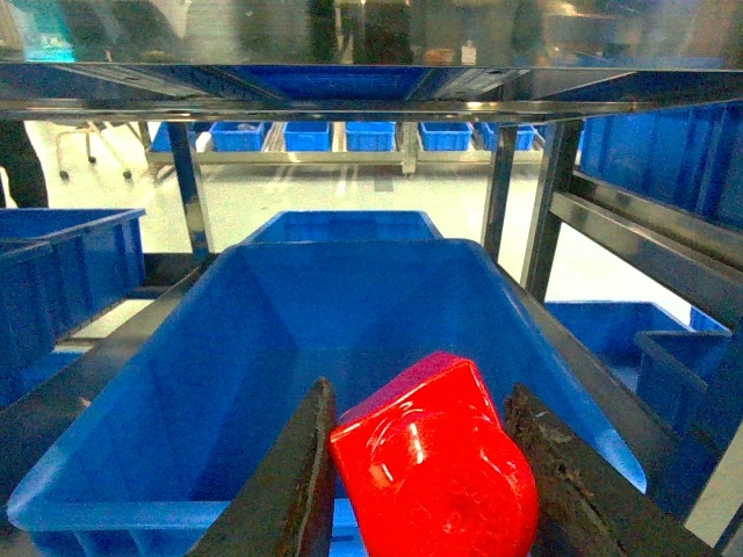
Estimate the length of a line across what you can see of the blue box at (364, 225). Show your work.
Physical size ≈ 32.7 cm
Endpoints: (261, 227), (432, 224)
Size in pixels = sqrt((432 - 261)^2 + (227 - 224)^2) = 171 px
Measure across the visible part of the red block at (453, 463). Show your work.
Physical size ≈ 2.8 cm
Endpoints: (351, 502), (512, 442)
Size in pixels = sqrt((512 - 351)^2 + (502 - 442)^2) = 172 px
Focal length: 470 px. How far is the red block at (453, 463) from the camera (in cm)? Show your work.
Depth = focal length * physical size / size in pixels = 470 * 2.8 / 172 = 7.7 cm
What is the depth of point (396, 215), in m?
1.049
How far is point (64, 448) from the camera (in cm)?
26.9
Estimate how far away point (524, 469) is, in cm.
7.4
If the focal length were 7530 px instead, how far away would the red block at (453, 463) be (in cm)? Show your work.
Depth = focal length * physical size / size in pixels = 7530 * 2.8 / 172 = 122.6 cm
